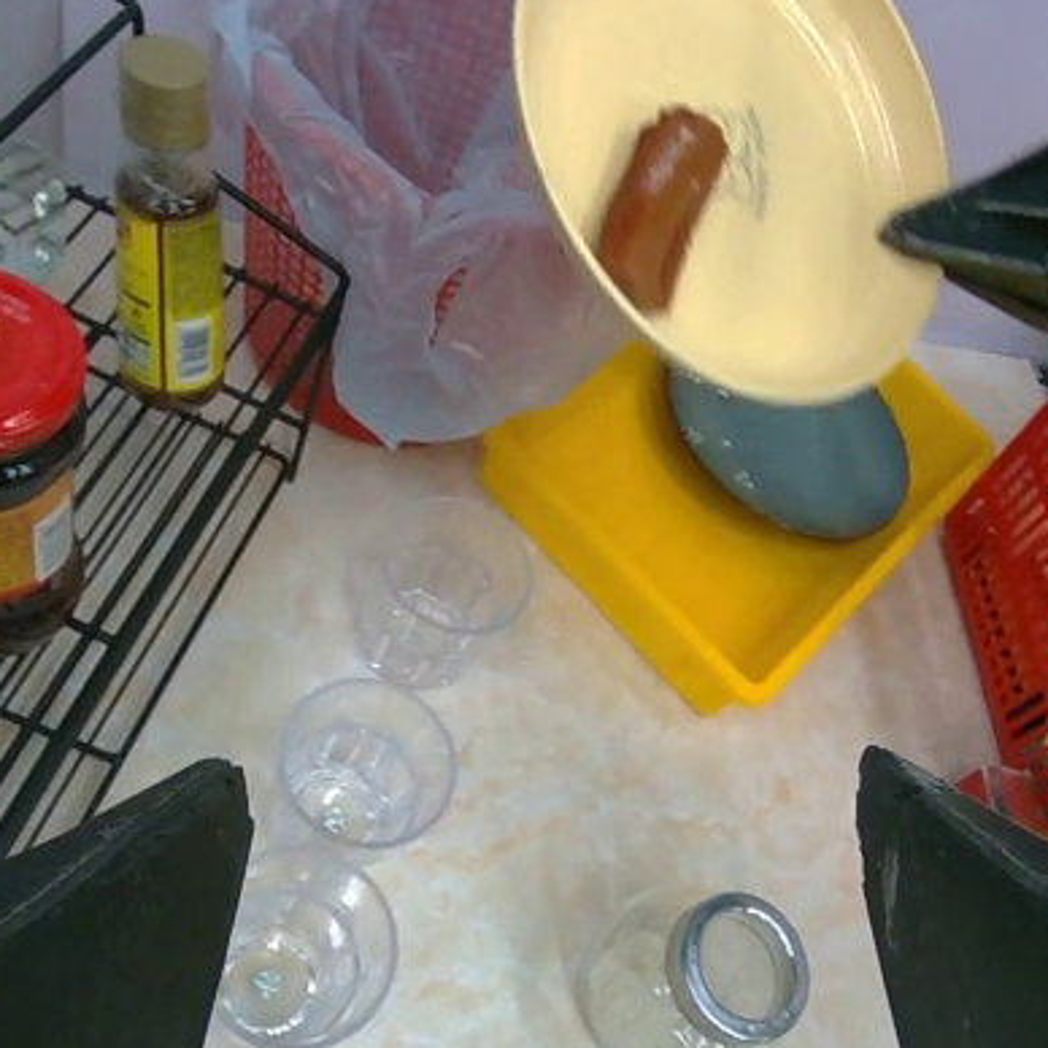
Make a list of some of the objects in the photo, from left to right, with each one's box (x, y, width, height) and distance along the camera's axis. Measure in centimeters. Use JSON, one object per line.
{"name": "small glass oil bottle", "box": [116, 35, 108, 373], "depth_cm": 38.5}
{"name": "clear plastic cup", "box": [278, 678, 178, 173], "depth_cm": 57.6}
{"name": "clear plastic cup", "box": [346, 497, 186, 192], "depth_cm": 65.2}
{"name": "yellow tray", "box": [483, 346, 508, 370], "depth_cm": 72.5}
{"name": "brown sausage", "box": [597, 108, 132, 203], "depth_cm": 35.9}

